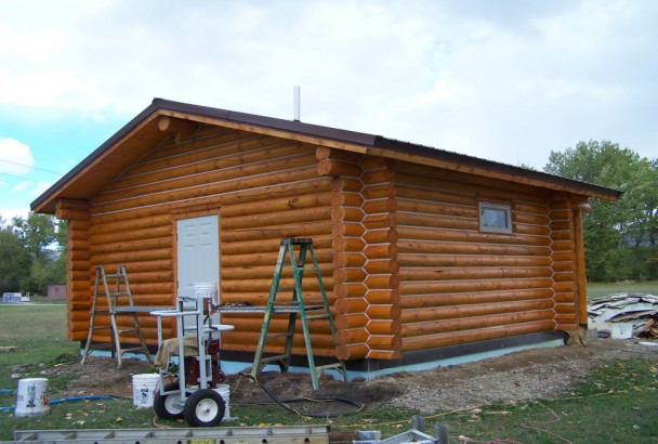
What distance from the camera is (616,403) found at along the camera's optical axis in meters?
7.40

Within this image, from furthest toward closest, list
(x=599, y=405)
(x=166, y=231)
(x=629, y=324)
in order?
1. (x=629, y=324)
2. (x=166, y=231)
3. (x=599, y=405)

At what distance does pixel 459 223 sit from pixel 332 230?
2.49 meters

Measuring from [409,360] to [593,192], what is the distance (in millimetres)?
5794

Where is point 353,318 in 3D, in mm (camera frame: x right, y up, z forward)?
(308, -1227, 8328)

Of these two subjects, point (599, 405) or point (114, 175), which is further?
point (114, 175)

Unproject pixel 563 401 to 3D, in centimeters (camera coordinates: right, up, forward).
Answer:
(272, -208, 763)

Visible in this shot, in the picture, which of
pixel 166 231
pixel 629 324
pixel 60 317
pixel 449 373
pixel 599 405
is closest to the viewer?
pixel 599 405

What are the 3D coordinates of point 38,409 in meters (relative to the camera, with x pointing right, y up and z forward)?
(-3.33, -2.15, 7.54)

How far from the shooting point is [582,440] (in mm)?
5801

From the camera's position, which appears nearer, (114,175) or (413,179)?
(413,179)

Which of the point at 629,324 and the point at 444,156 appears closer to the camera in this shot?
the point at 444,156

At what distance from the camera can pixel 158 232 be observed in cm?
1132

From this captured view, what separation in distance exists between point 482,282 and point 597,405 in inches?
131

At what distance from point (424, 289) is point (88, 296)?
7036mm

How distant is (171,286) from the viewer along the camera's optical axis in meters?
11.1

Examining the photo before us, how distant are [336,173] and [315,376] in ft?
8.20

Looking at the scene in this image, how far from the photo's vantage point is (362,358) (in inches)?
329

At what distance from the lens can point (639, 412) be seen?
6898mm

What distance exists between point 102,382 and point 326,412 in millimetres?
4409

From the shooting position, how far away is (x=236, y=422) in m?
6.68

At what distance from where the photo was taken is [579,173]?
62188 mm

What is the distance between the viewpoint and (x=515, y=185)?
11.4 meters
